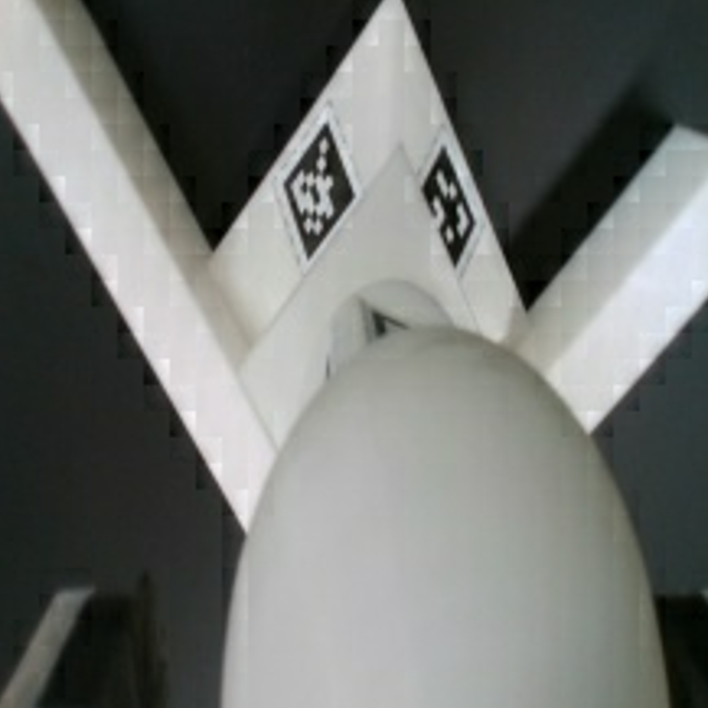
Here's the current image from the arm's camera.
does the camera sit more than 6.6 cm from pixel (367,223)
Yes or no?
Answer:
yes
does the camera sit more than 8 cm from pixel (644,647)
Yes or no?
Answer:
no
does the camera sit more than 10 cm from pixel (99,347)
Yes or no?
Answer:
yes
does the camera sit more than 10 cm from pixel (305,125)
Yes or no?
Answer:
yes
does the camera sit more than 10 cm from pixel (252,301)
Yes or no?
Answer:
yes
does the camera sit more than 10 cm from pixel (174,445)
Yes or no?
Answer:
yes
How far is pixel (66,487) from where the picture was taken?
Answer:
Estimated at 21.3 cm.
